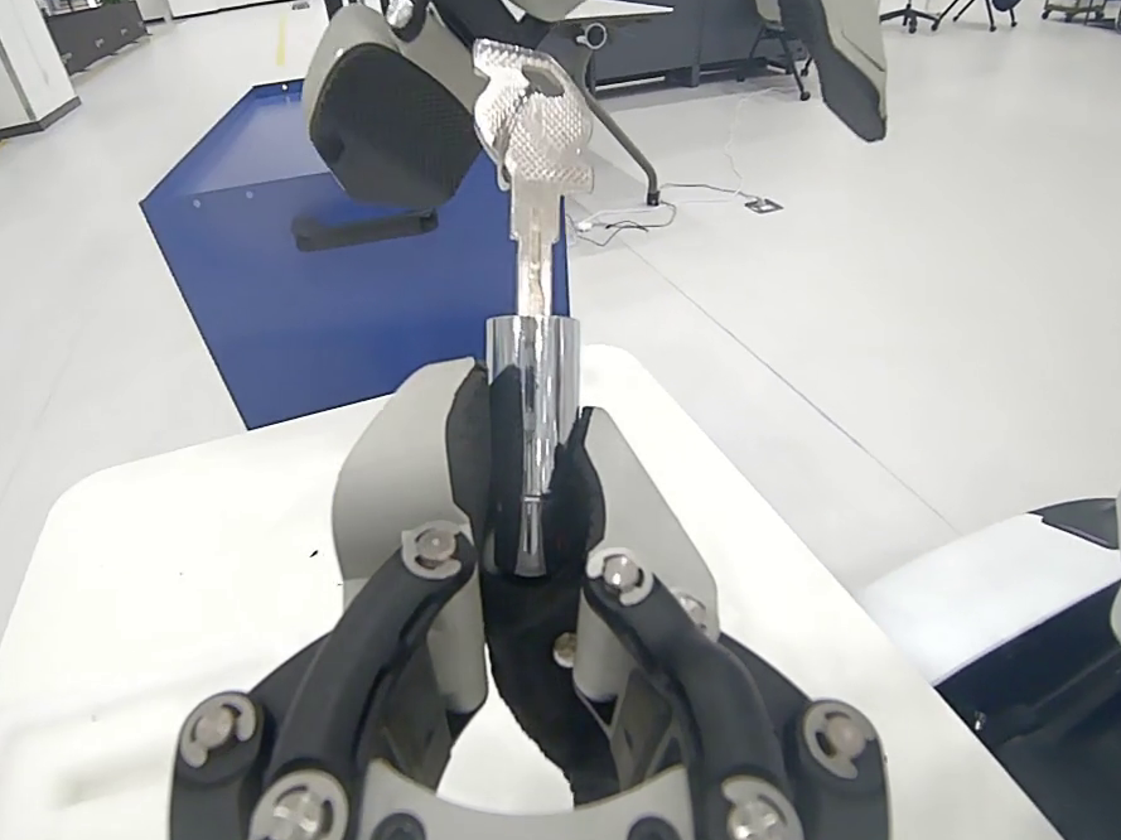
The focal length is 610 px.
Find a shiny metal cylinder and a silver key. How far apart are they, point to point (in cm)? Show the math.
Shiny metal cylinder: pixel (540, 347), depth ≈ 11.6 cm
Silver key: pixel (534, 120), depth ≈ 11.8 cm
Gap across the image ≈ 4.5 cm
Depth gap = 11.8 − 11.6 = 0.2 cm
Straight-line distance = √(gap across the image² + depth gap²) = √(4.5² + 0.2²) = 4.5 cm
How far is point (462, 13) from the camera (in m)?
0.164
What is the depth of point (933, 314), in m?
1.856
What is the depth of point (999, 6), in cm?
516.0
